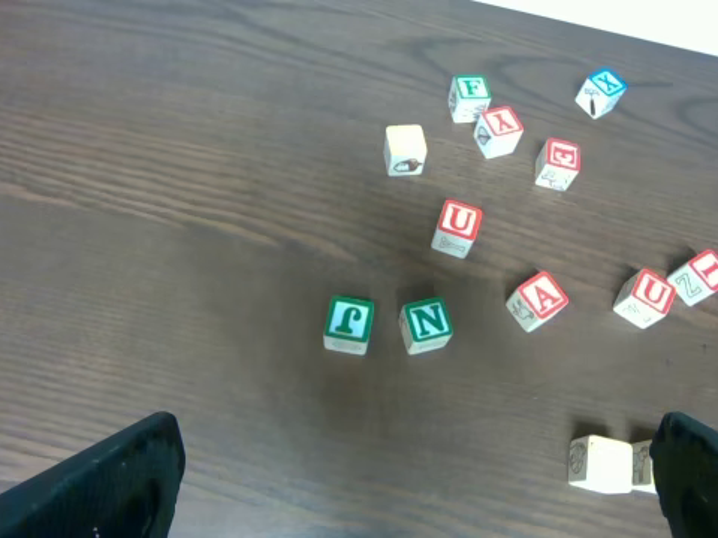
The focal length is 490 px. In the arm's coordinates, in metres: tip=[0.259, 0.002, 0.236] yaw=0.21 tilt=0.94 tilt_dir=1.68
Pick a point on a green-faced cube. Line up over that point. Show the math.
Green-faced cube: at (347, 328)
Where the gripper would land: (353, 494)
Offset right in the image ≈ -0.012 m
Offset up in the image ≈ 0.102 m
Image right, in the arm's axes = (cos(yaw), sin(yaw)) = (cos(0.21), sin(0.21)) = (0.978, 0.208)
Image up, in the arm's axes = (-sin(yaw), cos(yaw)) = (-0.208, 0.978)
Move = offset right × image right + offset up × image up = -0.012 × (0.978, 0.208) + 0.102 × (-0.208, 0.978) = (-0.033, 0.097) m
Goal = tip + move = (0.259, 0.002) + (-0.033, 0.097) = (0.226, 0.099) m
Distance to move = √((-0.033)² + 0.097²) = 0.102 m
Lined up to begin with (within 0.02 m)? 0.102 ≥ 0.02, so no
